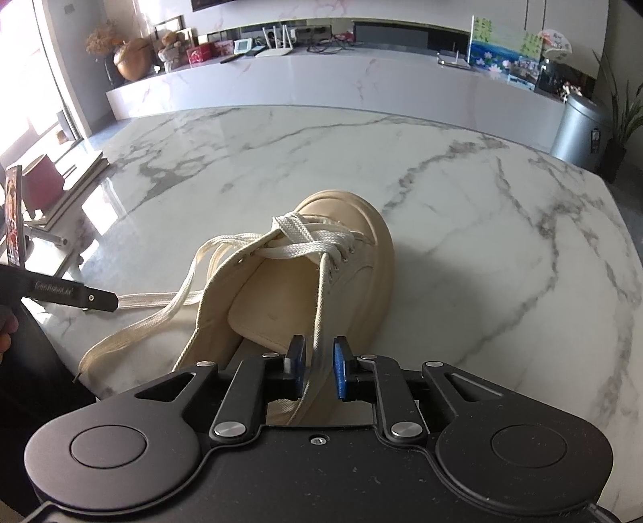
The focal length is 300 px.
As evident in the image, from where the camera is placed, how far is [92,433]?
42 mm

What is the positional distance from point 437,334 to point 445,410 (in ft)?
0.590

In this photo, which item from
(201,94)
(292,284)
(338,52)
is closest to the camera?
(292,284)

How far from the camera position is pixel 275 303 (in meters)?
0.183

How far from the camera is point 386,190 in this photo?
34.5cm

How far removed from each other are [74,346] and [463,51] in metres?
1.842

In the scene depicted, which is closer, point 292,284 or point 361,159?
point 292,284

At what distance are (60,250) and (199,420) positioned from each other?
45.5 centimetres

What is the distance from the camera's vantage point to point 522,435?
45 mm

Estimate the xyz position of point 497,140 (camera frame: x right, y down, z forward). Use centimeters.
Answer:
(31.1, -22.8, 42.4)

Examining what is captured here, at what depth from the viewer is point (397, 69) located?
1143 millimetres

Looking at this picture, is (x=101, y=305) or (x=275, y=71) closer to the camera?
(x=101, y=305)

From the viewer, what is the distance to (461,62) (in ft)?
3.550

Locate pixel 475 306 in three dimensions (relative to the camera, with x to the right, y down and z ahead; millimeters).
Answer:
(139, 32, 242)

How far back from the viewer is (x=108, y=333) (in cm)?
25.1

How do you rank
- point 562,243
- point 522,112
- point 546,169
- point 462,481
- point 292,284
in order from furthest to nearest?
point 522,112, point 546,169, point 562,243, point 292,284, point 462,481

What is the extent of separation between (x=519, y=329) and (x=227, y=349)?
241mm

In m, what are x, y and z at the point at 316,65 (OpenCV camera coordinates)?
(-0.017, -1.024, 1.249)

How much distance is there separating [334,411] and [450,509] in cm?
17.3

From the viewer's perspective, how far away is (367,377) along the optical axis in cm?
9.4

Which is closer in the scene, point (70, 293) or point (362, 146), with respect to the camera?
point (70, 293)

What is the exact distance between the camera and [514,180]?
0.351m

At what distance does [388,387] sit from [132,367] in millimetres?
249
